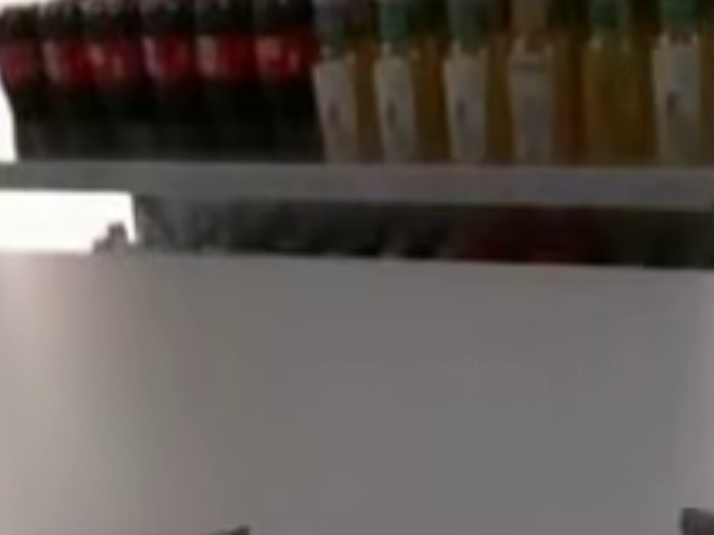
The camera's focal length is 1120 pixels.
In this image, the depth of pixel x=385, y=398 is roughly 47.8 centimetres.
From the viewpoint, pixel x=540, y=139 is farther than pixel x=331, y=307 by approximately 54.0 centimetres.
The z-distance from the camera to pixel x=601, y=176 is 108.3 centimetres.
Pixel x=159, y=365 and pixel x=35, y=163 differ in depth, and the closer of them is pixel x=159, y=365.
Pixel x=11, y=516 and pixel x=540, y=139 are 80.8 centimetres apart.
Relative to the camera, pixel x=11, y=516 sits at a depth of 42.0 centimetres.
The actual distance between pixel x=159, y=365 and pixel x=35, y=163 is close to 91.3 centimetres.
